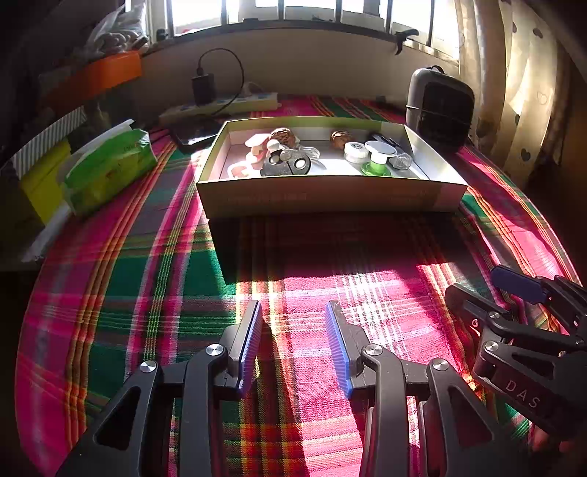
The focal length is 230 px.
> At what distance from the camera does the point at (445, 188) appear?
0.165 meters
> What is the distance between the camera and the point at (420, 251)?
0.158 meters
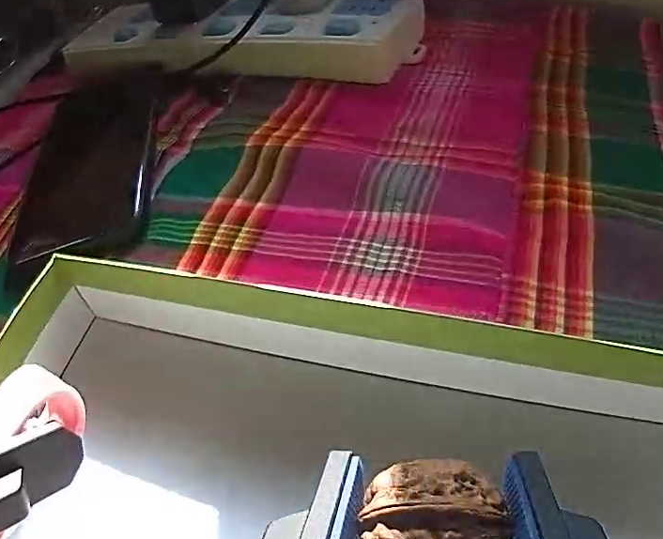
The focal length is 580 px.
> At what distance from the camera does the point at (518, 27) appear?
0.336 meters
> What is the distance between the camera and the point at (62, 251)?
0.242 meters
